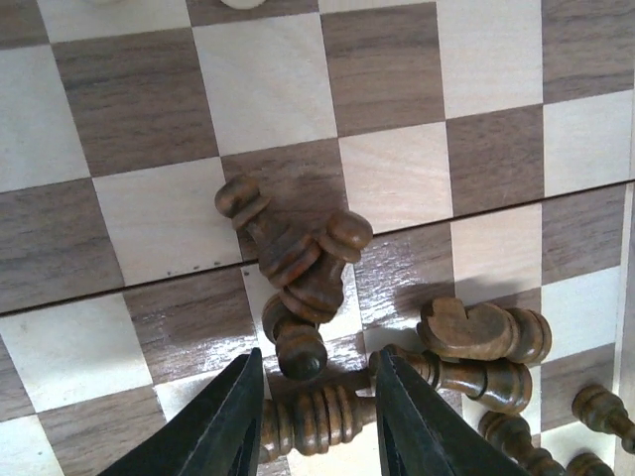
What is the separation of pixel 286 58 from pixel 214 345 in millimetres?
78

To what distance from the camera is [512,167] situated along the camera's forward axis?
113mm

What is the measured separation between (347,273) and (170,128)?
0.059m

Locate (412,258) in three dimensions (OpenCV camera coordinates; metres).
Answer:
(0.027, 0.005, 0.114)

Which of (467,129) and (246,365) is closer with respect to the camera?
(246,365)

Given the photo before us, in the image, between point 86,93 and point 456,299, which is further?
point 456,299

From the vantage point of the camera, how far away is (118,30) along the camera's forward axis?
8.6cm

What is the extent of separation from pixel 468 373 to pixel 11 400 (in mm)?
126

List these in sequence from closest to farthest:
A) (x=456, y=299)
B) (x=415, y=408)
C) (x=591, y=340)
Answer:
(x=415, y=408) < (x=456, y=299) < (x=591, y=340)

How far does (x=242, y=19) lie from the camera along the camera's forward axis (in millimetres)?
91

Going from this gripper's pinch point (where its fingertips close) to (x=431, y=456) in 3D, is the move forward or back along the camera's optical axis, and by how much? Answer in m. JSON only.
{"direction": "back", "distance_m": 0.042}

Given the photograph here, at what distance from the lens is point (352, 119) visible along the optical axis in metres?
0.101

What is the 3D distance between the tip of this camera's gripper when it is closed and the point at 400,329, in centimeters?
3.4

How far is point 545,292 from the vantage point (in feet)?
0.416

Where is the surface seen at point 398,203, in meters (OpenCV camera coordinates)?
(0.022, -0.010, 0.109)

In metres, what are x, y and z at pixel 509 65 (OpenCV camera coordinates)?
(0.052, -0.048, 0.106)

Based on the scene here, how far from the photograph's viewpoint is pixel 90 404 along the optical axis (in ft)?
0.346

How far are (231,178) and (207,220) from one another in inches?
0.49

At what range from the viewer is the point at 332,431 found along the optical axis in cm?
10.5

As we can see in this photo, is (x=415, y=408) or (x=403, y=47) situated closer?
(x=415, y=408)

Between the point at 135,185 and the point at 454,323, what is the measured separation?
0.091 m

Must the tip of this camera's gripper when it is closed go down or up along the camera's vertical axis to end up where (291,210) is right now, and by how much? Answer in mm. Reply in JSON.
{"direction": "up", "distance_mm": 41}

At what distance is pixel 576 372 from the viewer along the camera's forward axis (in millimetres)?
139

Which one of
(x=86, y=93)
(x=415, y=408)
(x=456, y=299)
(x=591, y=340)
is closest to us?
(x=415, y=408)

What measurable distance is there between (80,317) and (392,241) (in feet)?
0.280

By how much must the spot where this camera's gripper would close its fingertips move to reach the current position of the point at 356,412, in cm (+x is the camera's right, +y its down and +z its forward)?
(1.0, 1.5, 1.2)

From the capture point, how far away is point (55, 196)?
91 millimetres
